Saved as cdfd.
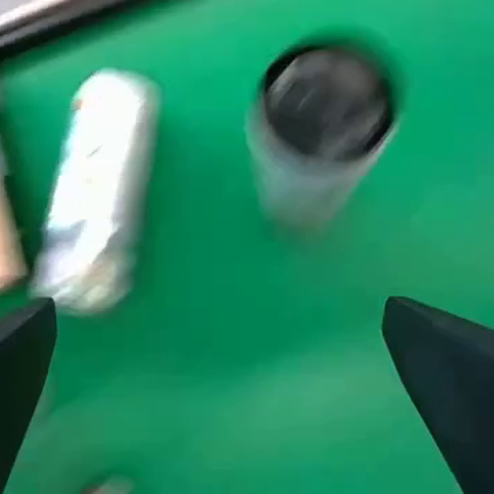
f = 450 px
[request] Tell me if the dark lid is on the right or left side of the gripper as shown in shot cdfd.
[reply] right
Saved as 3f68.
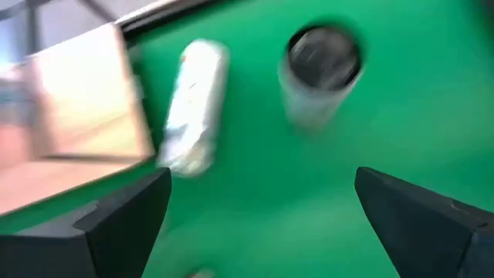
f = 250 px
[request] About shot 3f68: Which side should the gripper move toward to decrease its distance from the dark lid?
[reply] right
